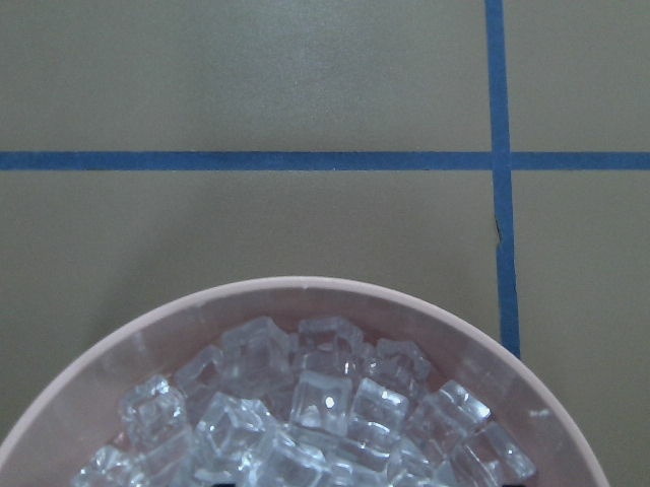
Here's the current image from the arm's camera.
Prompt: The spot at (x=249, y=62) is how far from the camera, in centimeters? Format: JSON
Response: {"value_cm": 25.0}

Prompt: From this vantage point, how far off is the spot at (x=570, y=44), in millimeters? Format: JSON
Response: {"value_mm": 260}

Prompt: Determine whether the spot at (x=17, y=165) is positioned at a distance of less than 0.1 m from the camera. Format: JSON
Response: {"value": false}

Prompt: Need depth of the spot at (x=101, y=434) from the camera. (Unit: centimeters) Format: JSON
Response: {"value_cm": 18.0}

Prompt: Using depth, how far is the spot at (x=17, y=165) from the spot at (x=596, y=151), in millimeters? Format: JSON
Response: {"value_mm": 305}

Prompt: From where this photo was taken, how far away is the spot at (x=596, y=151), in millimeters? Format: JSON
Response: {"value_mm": 254}

